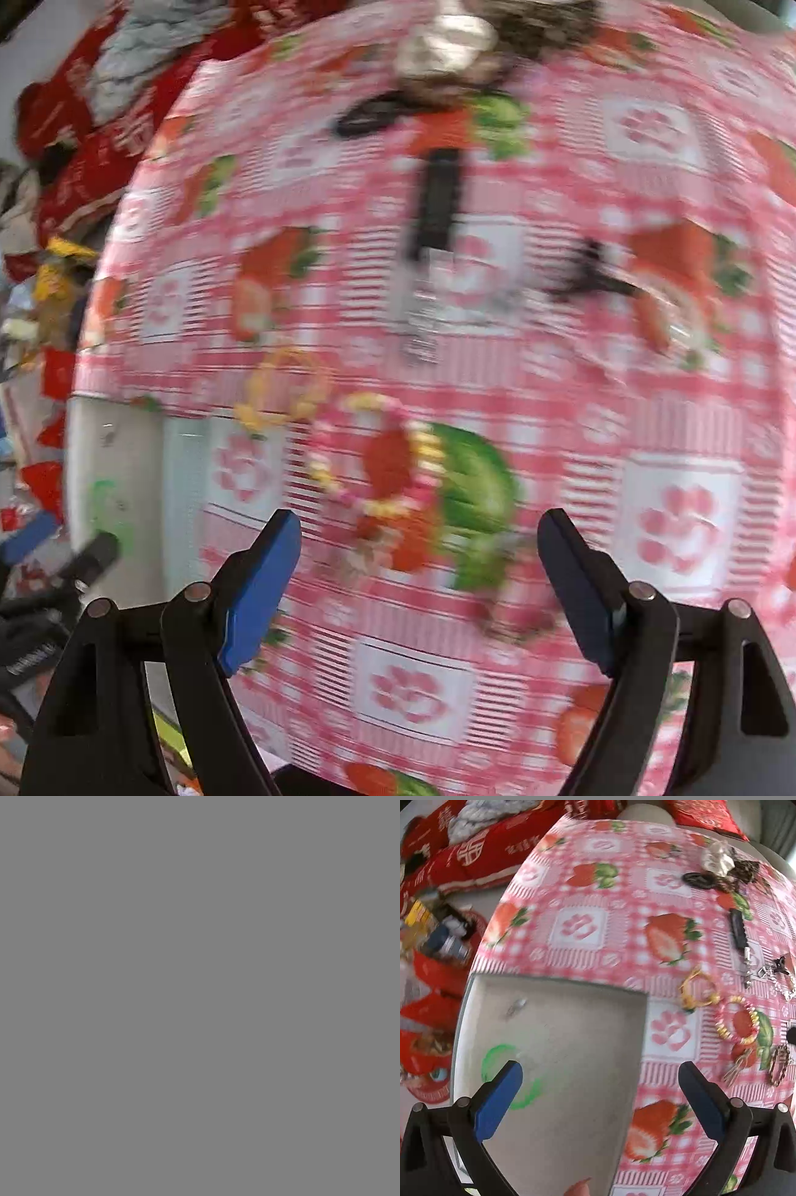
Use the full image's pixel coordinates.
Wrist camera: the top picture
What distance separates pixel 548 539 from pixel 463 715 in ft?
0.520

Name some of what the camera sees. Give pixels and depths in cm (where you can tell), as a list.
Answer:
- bead bracelet (380, 456)
- tray (116, 464): 27.9 cm

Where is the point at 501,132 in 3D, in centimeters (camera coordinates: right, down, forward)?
(6.4, -17.5, 19.5)

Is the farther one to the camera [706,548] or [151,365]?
[151,365]

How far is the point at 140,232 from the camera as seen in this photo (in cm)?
32.7

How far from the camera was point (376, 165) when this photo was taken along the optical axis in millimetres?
223

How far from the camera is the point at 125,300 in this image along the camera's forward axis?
318 mm

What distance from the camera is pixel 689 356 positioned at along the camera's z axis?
0.474 ft

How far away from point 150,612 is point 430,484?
14.2 centimetres

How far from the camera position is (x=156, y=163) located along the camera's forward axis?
13.08 inches

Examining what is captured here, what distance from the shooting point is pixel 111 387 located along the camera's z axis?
308 mm

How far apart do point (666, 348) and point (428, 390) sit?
0.407ft

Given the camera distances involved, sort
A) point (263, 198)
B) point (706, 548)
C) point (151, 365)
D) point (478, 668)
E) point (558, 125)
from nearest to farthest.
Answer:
point (706, 548)
point (478, 668)
point (558, 125)
point (263, 198)
point (151, 365)

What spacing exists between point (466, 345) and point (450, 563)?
4.33 inches

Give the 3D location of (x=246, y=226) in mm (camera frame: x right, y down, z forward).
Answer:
(-121, -136, 258)

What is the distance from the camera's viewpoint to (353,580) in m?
0.192

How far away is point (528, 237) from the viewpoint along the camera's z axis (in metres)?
0.182

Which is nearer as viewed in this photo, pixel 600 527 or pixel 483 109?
pixel 600 527
